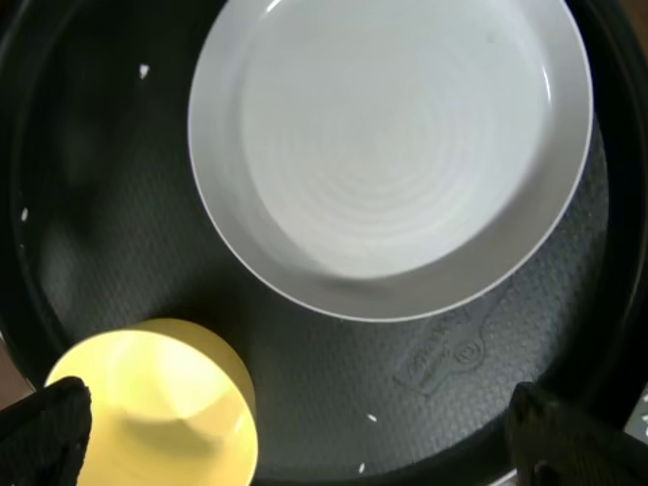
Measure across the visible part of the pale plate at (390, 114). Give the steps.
Actual span ≈ 18.5 cm
Edge pixels: (193, 160), (583, 160)
Span in the image = 583 − 193 = 390 px
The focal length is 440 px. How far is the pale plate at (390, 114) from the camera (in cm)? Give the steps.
Depth = focal length × actual span / span in the image = 440 × 18.5 / 390 = 20.9 cm
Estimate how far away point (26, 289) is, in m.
0.269
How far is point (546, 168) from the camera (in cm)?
21.3
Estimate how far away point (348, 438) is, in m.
0.269
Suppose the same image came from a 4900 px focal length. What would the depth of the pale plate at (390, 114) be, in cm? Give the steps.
Depth = focal length × actual span / span in the image = 4900 × 18.5 / 390 = 232.4 cm
